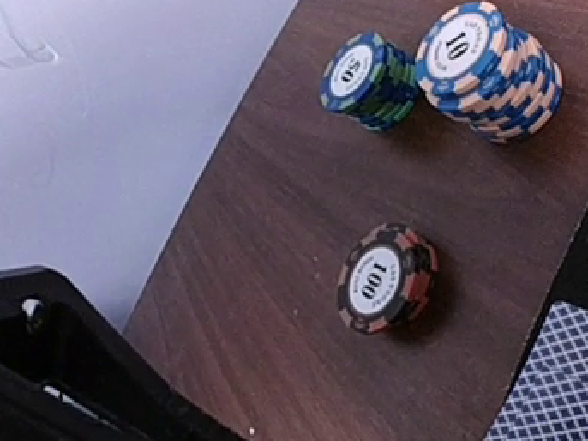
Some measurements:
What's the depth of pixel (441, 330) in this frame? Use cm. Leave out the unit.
19.5
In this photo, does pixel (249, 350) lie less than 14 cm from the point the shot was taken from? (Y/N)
N
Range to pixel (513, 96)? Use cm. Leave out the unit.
18.3
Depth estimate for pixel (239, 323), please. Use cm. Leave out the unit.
30.1
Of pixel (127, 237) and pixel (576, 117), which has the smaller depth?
pixel (576, 117)
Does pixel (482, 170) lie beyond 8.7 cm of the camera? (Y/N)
Y
